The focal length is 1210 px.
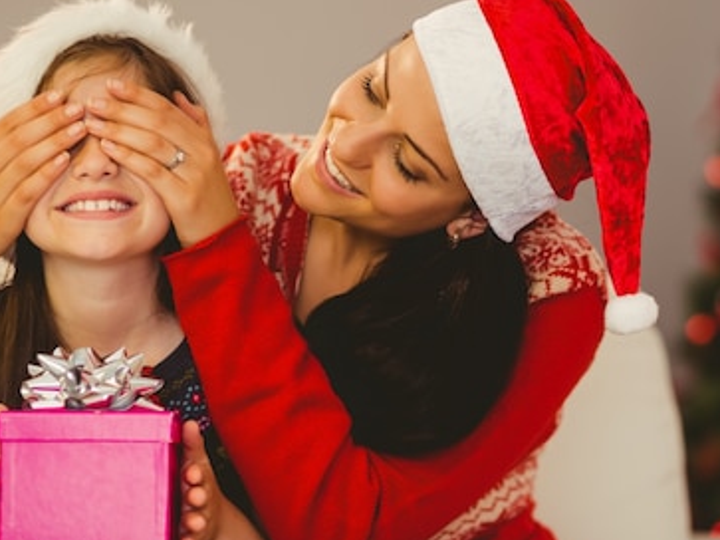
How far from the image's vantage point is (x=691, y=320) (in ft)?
10.6

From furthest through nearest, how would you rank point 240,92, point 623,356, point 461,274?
1. point 240,92
2. point 623,356
3. point 461,274

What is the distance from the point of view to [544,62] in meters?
1.50

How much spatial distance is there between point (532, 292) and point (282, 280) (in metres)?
0.36

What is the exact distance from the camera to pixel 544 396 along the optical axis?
1582mm

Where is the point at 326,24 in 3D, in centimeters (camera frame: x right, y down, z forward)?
(-10, -70, 345)

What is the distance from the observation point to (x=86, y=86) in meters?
1.39

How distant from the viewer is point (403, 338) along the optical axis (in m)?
1.57

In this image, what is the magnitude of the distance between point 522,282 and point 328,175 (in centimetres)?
30

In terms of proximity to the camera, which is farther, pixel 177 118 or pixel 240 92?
pixel 240 92

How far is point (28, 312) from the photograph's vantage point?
57.9 inches

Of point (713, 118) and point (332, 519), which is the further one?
point (713, 118)

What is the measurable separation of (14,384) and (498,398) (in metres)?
0.60

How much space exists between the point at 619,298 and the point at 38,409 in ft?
2.42

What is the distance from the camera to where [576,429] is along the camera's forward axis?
210 cm

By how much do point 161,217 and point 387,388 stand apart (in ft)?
1.22

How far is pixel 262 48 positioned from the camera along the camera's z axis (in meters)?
3.41

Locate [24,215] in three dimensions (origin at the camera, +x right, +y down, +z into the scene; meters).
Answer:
(-0.37, -0.06, 1.34)

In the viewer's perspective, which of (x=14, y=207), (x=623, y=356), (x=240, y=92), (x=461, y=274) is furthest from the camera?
(x=240, y=92)

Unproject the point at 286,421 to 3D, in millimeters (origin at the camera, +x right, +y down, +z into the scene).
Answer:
(-83, 171, 1376)

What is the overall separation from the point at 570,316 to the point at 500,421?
0.58 feet

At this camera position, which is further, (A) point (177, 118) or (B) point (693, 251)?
(B) point (693, 251)

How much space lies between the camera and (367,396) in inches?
61.5
